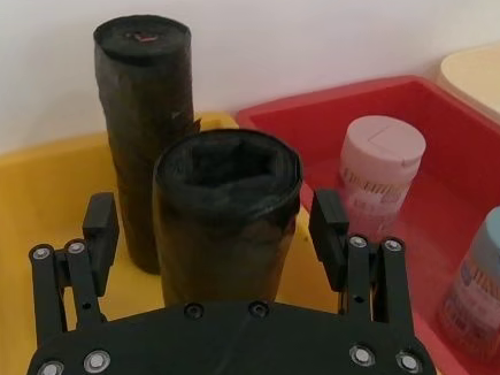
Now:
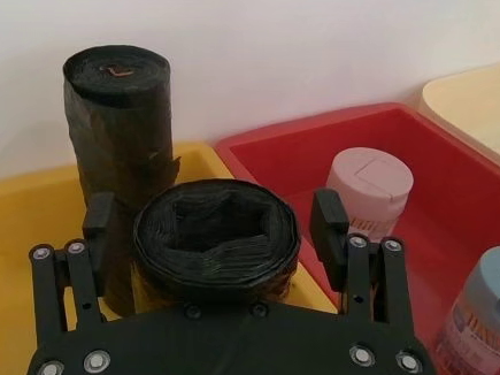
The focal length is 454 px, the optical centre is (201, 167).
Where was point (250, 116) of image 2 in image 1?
[269, 88]
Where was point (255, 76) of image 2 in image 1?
[274, 48]
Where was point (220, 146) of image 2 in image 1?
[239, 115]
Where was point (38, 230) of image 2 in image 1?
[70, 192]
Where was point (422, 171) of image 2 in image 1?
[435, 138]
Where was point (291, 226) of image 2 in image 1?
[295, 167]
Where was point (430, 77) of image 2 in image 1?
[449, 51]
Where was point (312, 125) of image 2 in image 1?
[329, 97]
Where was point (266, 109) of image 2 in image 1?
[284, 81]
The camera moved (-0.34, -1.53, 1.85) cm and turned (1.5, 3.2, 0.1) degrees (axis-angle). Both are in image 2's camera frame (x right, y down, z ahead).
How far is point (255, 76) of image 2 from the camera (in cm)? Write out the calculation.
In image 1: (274, 48)
Lens distortion: small
Corrected for the turn = (274, 48) rotated by (-1.5, -3.2, -0.1) degrees = (248, 61)
Disparity in y = 61 - 76 = -15 px
Pixels from centre = 61 - 167 = -106 px
Depth = (focal length * move down - pixels from centre * move ahead) / disparity = (454 * (-1.53) - (-106) * 1.85) / (-15) = (-694.62 - (-196.1)) / (-15) = -498.52 / (-15) = 33.2 cm
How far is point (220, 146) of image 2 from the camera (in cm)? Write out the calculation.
In image 1: (239, 115)
Lens distortion: small
Corrected for the turn = (239, 115) rotated by (-1.5, -3.2, -0.1) degrees = (213, 127)
Disparity in y = 127 - 146 = -19 px
Pixels from centre = 127 - 167 = -40 px
Depth = (focal length * move down - pixels from centre * move ahead) / disparity = (454 * (-1.53) - (-40) * 1.85) / (-19) = (-694.62 - (-74)) / (-19) = -620.62 / (-19) = 32.7 cm
